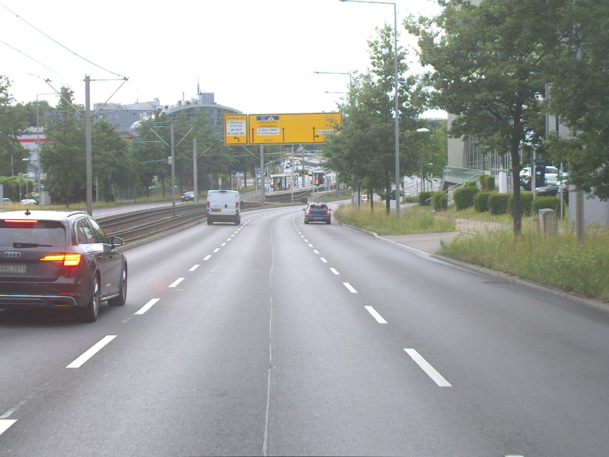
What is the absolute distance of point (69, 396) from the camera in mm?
10451

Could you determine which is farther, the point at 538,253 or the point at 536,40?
the point at 538,253

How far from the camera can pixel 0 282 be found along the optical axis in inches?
589

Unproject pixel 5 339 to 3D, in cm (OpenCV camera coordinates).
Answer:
(-338, 125, 1471)

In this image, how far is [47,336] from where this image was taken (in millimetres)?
14870

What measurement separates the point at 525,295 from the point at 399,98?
4780cm

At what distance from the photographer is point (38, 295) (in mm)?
14933

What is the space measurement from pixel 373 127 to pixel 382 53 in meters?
4.19

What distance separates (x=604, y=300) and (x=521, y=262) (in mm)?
8513

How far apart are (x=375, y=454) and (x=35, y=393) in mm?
3527

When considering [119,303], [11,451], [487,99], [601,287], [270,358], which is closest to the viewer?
[11,451]

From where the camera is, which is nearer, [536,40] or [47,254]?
[47,254]

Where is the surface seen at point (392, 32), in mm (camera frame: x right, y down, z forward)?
(4793, -10534, 70657)

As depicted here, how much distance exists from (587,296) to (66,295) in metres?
9.14

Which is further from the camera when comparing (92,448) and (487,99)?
(487,99)

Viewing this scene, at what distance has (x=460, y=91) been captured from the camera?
3213 cm

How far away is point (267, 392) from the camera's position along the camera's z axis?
10731 millimetres

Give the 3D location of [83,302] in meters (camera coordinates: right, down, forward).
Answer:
(-2.58, 0.87, 15.22)

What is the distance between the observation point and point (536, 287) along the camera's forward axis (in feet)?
79.6

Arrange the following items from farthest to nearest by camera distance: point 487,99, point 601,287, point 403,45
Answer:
1. point 403,45
2. point 487,99
3. point 601,287

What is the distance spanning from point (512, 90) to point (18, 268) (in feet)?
62.3

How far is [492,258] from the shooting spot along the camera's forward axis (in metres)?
32.1

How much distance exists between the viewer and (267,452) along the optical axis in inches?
320
